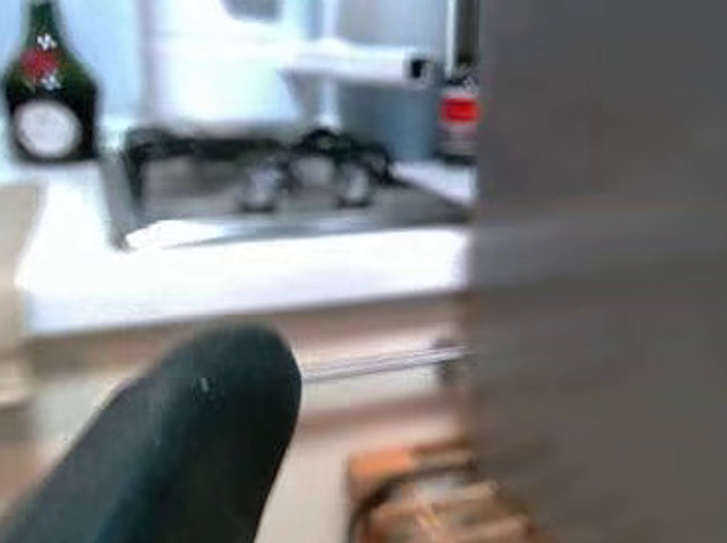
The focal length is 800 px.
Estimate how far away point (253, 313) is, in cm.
54.1
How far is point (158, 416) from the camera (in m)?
0.07
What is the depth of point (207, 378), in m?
0.08
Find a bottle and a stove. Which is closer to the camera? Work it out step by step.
Bottle: pixel (50, 91), depth ≈ 82.3 cm
Stove: pixel (176, 174), depth ≈ 72.3 cm
Comparison: 72.3 < 82.3
Answer: stove
